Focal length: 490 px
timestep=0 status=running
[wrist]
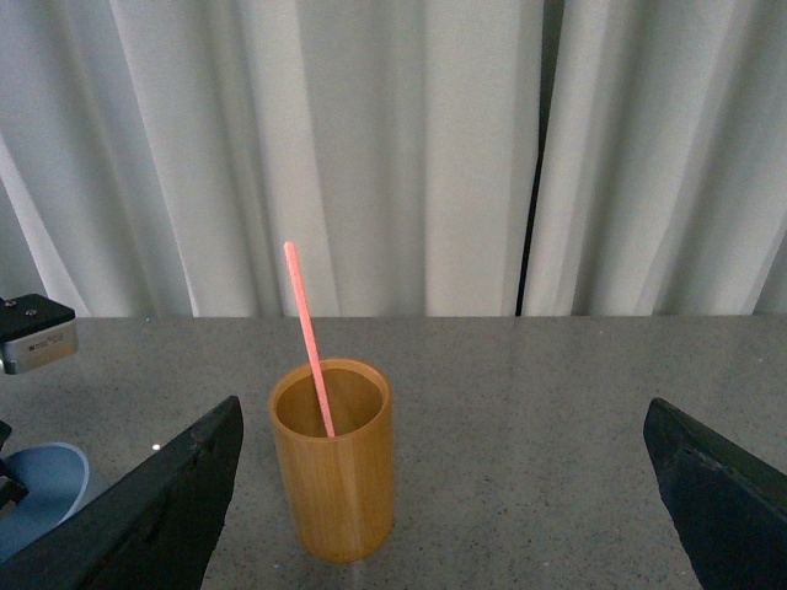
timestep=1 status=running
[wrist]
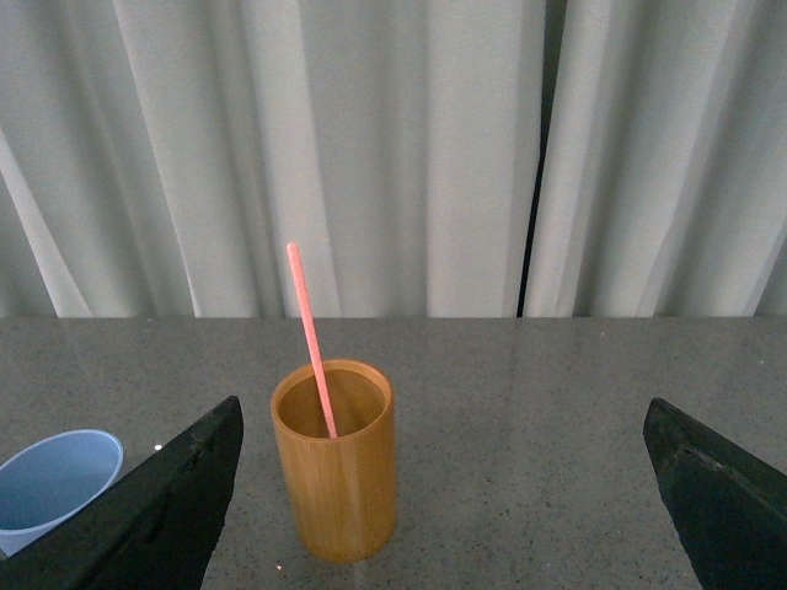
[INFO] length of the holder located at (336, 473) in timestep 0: 14.5 centimeters
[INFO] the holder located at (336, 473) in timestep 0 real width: 7.2 centimeters
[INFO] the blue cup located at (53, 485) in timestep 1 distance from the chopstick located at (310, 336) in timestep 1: 20.1 centimeters
